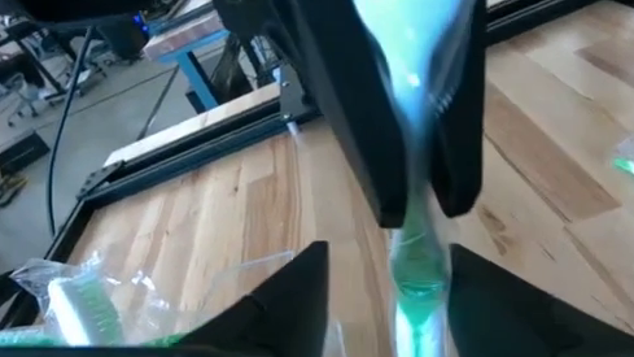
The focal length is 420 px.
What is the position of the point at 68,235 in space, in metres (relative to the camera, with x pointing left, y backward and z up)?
(0.325, -0.569, -0.075)

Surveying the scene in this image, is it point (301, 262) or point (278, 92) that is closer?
point (301, 262)

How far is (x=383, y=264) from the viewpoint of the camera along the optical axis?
0.333m

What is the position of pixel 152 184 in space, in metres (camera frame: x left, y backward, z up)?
(0.233, -0.616, -0.010)

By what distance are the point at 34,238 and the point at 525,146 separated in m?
3.257

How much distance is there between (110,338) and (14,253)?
3277 millimetres

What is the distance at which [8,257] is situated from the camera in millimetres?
2793

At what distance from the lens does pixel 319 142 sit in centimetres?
52.2

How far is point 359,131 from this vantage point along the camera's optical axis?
7.6 cm

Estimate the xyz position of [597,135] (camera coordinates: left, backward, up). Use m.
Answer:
(-0.240, -0.342, 0.037)

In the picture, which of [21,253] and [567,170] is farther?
[21,253]

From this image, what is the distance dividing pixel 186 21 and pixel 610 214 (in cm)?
160.4

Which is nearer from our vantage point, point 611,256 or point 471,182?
point 471,182

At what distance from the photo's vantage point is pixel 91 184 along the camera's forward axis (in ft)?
2.142

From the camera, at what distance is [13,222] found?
323.6 centimetres

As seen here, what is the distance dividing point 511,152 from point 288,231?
223 mm

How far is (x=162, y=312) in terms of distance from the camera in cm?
40.0

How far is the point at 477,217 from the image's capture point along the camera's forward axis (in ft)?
1.081

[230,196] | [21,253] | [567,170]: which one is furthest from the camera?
[21,253]

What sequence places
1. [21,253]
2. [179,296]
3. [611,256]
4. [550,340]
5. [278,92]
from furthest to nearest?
[21,253]
[278,92]
[179,296]
[611,256]
[550,340]

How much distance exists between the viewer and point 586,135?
0.347 m

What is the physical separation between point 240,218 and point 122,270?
147mm

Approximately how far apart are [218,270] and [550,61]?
42.1 centimetres
